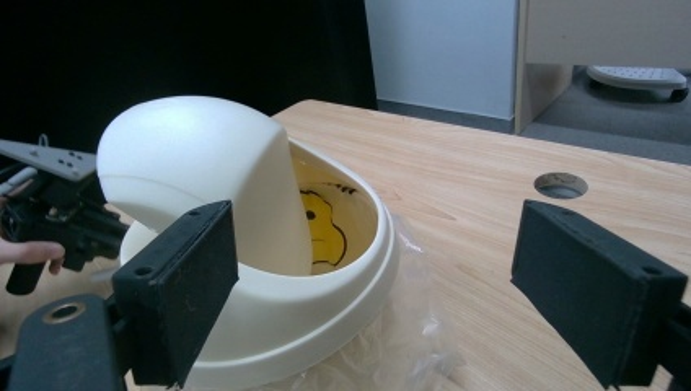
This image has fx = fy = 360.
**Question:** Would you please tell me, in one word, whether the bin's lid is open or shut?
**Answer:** Open

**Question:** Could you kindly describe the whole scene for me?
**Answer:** A rounded, pale container with a yellow cartoon-like design inside stands on a light wood-grain surface, with clear plastic around its base. Two dark gripper fingers frame the view, and a hand holds some black equipment at the left. Behind the table are a large black area, a pale wall and a grey floor.

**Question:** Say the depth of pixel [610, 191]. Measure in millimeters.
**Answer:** 346 millimetres

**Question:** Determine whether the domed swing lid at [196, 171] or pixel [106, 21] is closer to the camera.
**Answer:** the domed swing lid at [196, 171]

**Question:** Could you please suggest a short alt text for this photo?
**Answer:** A cream bin on a wooden desk, seen between two black gripper fingers.

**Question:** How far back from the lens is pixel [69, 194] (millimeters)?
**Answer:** 330 millimetres

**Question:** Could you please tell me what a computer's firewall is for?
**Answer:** Blocking unwanted network traffic

